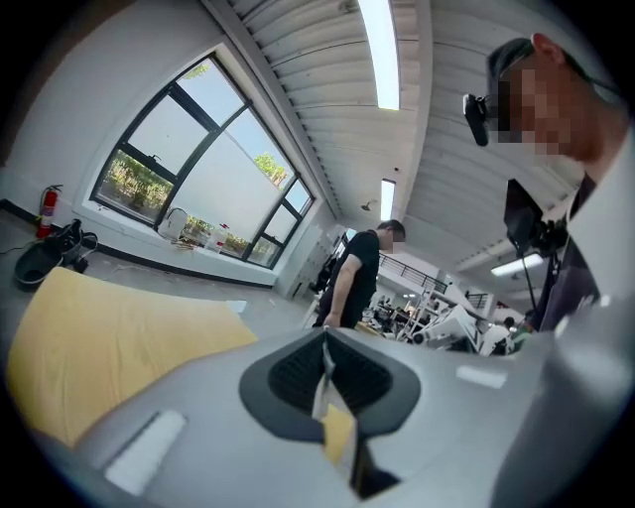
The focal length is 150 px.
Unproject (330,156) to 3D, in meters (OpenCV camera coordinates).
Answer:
(0.187, -1.717, 2.347)

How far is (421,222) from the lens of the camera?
8.770ft

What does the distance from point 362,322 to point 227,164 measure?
267.9 cm

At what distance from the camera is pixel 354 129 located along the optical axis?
1.60 metres

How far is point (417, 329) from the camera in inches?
116.78

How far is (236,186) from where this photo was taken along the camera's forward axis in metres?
2.02

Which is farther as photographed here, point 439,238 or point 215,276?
point 439,238

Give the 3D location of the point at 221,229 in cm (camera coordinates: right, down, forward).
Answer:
(-143.9, -35.8, 194.9)

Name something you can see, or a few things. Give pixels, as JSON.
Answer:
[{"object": "person", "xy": [353, 278]}, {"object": "tissue", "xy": [322, 383]}]

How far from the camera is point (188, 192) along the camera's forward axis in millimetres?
1480

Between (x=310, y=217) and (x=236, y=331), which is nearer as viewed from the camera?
(x=236, y=331)

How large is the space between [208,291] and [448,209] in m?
3.73

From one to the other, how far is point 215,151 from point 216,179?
1.256ft

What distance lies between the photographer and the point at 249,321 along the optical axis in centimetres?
166.3

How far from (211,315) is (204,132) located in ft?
7.26

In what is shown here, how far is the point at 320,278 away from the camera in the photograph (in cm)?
443.2

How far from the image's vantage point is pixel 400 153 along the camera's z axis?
159.1 cm

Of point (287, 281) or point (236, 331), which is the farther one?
point (287, 281)
